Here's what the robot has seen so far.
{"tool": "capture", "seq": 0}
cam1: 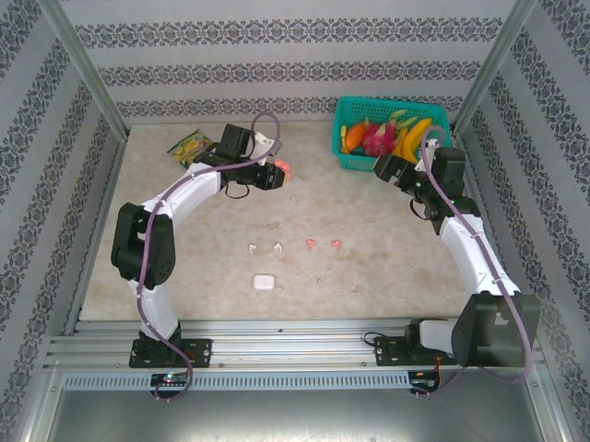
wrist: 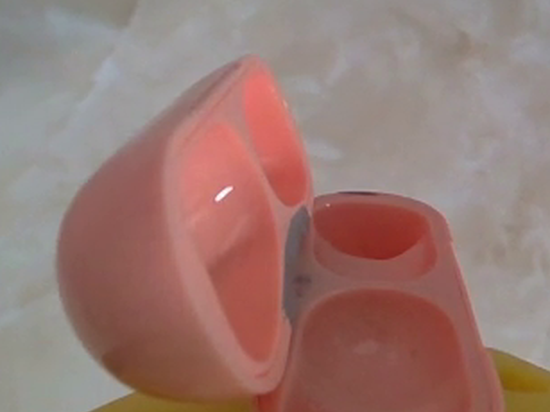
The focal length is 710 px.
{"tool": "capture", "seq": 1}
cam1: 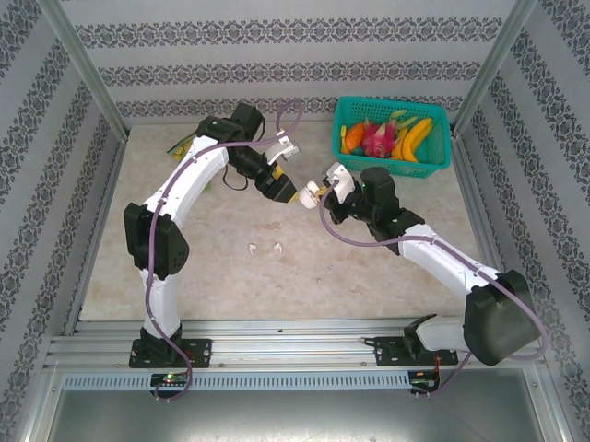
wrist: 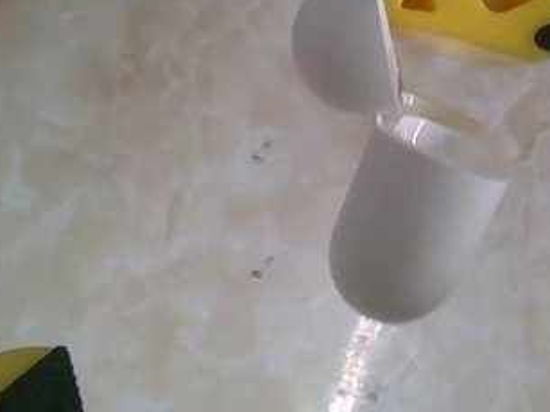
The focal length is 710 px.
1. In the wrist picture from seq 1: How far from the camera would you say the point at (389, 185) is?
Somewhere near 4 inches.
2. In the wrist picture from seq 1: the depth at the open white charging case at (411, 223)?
That's 4 inches.
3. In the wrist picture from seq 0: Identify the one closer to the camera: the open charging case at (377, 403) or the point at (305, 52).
Closer: the open charging case at (377, 403)
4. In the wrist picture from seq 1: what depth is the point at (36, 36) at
The depth is 12 inches.
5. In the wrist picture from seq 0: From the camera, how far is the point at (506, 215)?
It's about 11 inches away.
